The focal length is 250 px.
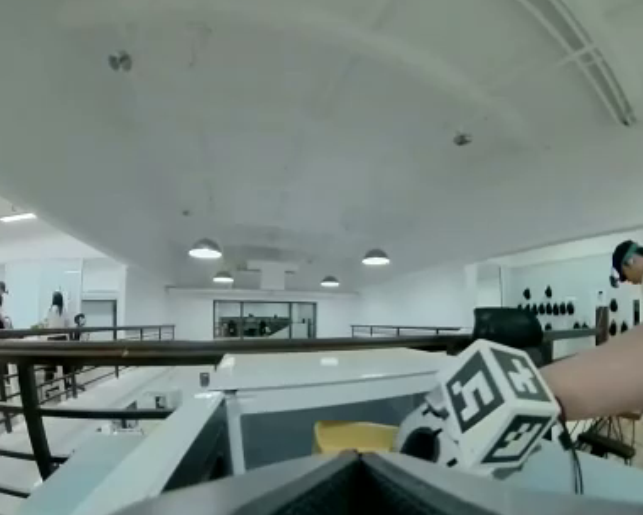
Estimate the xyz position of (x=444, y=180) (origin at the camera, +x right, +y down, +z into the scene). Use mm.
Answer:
(2037, -1406, 4152)

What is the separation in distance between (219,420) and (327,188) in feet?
15.284

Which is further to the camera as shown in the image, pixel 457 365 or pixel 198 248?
pixel 198 248

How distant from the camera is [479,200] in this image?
386.8 centimetres

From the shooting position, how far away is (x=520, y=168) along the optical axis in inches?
126.25

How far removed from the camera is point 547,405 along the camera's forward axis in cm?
12.3

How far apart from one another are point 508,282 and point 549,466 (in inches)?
221.49

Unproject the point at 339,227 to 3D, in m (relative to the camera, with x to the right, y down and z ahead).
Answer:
(0.392, -0.676, 5.913)

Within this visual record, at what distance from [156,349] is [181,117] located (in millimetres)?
3260

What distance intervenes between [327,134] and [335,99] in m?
0.595

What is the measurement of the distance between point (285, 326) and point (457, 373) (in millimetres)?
6669

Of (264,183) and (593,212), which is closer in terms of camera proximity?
(593,212)

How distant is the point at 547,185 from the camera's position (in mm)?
2826

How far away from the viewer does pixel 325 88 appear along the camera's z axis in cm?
281.3

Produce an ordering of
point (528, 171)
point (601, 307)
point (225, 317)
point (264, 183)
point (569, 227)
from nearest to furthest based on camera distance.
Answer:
point (601, 307), point (569, 227), point (528, 171), point (264, 183), point (225, 317)

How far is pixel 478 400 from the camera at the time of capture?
0.149m

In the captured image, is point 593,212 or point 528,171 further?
point 528,171

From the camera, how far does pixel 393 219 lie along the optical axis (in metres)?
5.460

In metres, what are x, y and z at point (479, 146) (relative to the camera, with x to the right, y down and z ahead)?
(2.174, -1.718, 3.281)

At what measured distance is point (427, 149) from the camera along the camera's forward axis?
3556 mm

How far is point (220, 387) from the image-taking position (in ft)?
0.817

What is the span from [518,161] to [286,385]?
14.769 ft

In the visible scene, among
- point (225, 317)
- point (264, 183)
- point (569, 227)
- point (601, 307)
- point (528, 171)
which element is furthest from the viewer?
point (225, 317)
